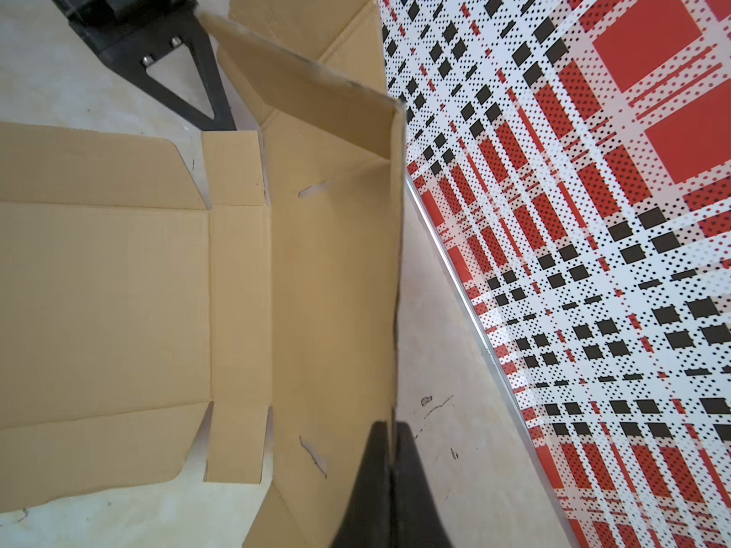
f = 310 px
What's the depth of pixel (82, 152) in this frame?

About 20 cm

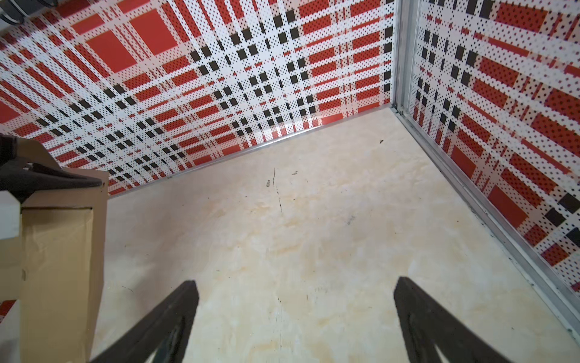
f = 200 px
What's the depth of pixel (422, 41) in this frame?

About 47 cm

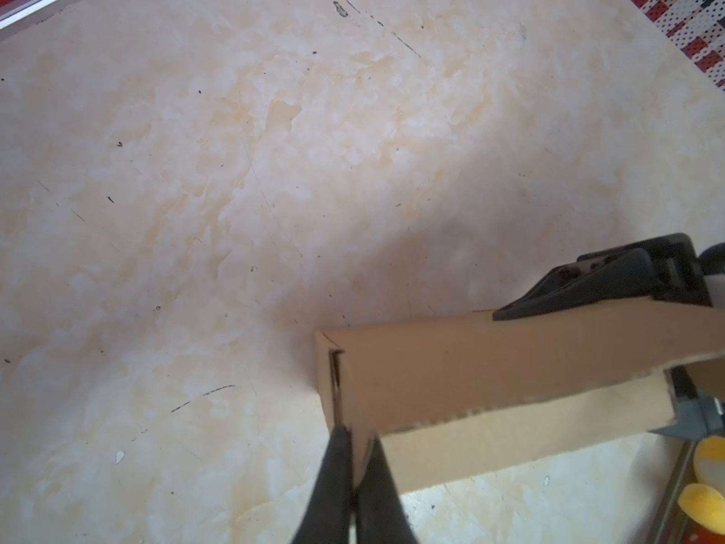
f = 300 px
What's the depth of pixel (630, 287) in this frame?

About 17 cm

